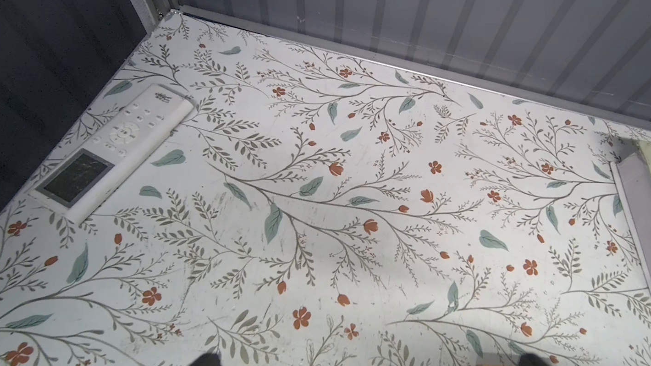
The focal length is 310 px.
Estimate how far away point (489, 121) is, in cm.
41.2
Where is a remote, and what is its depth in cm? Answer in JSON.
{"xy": [113, 152], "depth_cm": 30.2}
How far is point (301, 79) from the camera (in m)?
0.401
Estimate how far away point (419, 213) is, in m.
0.333
